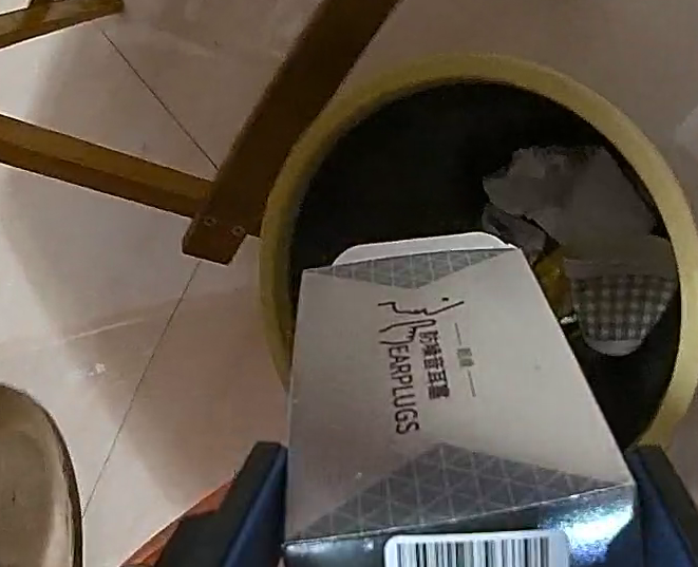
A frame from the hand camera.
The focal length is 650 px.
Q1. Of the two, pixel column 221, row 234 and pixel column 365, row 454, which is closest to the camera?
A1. Pixel column 365, row 454

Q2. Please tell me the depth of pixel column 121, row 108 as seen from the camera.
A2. 31.0 inches

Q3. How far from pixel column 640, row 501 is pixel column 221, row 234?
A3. 17.3 inches

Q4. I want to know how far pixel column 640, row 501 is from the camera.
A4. 3.8 inches

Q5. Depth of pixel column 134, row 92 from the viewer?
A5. 30.4 inches

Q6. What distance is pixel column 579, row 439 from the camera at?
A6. 4.2 inches

